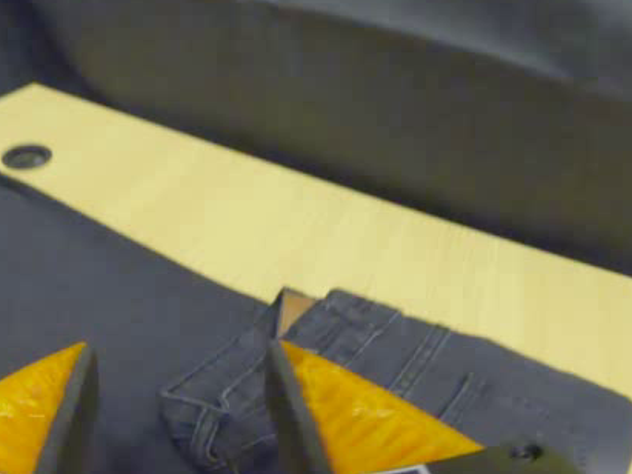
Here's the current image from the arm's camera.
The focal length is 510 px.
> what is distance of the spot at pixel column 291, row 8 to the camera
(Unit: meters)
0.409 m
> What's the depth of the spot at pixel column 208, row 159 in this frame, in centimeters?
52.7 cm
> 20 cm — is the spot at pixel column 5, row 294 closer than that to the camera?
no
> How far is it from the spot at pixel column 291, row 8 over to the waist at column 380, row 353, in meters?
0.340 m
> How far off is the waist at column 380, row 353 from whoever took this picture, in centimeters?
32.2 cm
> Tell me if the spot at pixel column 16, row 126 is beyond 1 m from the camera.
no
